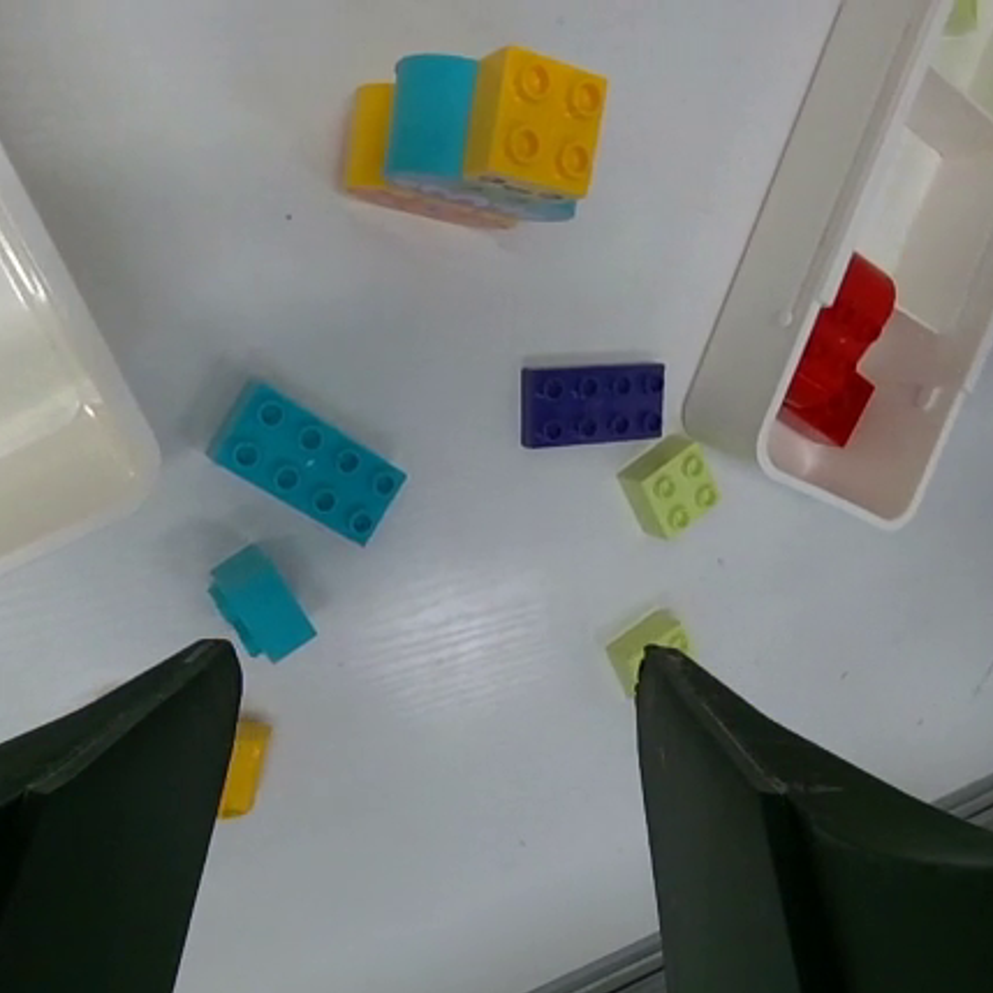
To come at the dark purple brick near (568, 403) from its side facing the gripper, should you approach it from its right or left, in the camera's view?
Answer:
left
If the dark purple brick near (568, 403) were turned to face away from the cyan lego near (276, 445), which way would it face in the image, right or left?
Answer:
right
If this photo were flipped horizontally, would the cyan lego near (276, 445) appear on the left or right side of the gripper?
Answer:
right
